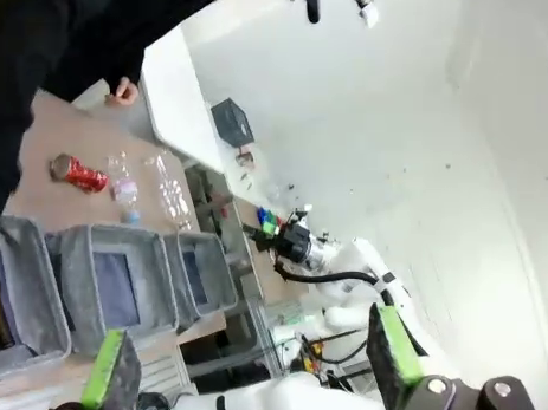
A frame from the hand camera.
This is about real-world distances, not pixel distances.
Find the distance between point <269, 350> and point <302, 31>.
194.6 centimeters
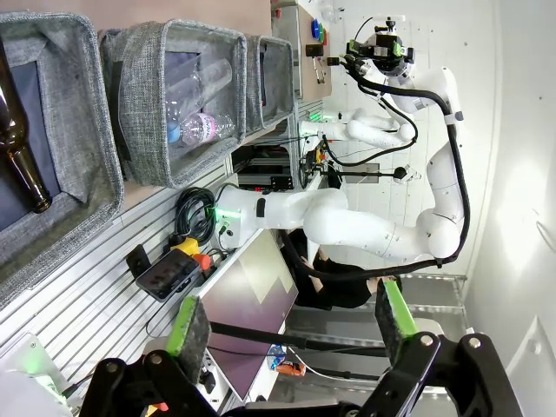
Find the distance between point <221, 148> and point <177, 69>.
16.7 centimeters
